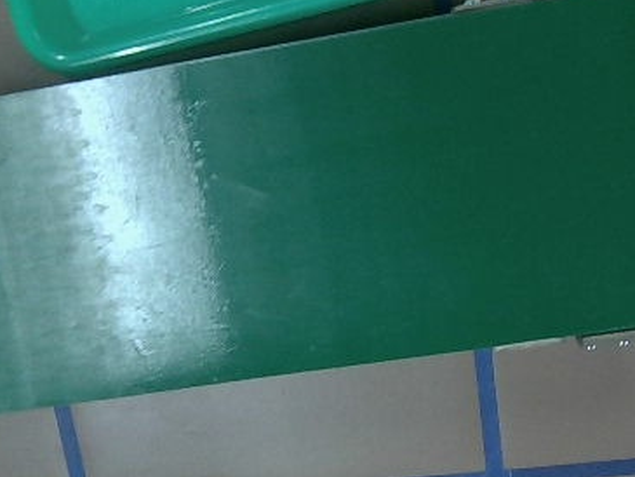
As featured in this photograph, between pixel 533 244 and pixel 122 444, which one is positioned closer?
pixel 533 244

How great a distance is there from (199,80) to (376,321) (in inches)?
5.28

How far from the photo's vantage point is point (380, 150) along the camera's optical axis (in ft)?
1.177

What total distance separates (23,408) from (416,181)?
221 mm

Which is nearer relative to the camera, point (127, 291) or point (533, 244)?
point (533, 244)

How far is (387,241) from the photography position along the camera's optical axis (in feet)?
1.195

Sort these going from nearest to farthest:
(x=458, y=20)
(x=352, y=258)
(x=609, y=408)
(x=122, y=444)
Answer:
(x=458, y=20) < (x=352, y=258) < (x=609, y=408) < (x=122, y=444)

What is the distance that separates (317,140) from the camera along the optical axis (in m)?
0.362

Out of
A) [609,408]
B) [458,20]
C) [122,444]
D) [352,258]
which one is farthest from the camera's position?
[122,444]

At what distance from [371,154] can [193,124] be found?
0.081 meters

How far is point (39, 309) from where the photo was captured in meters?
0.395

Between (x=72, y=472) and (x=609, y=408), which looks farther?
(x=72, y=472)

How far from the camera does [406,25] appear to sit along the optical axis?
347mm

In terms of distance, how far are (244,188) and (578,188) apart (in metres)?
0.149

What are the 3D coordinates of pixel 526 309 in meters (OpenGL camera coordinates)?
(0.094, -0.032, -0.358)

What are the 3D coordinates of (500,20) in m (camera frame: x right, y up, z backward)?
(0.077, 0.092, -0.340)

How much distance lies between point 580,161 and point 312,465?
0.238m

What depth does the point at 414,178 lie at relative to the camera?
1.175 feet

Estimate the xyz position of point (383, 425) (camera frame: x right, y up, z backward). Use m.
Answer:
(0.038, -0.107, -0.458)

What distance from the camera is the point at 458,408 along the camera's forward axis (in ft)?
1.472

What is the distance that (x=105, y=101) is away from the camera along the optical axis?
0.375 metres

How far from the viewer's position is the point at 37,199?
38.7 cm

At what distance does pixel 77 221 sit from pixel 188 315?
67 mm
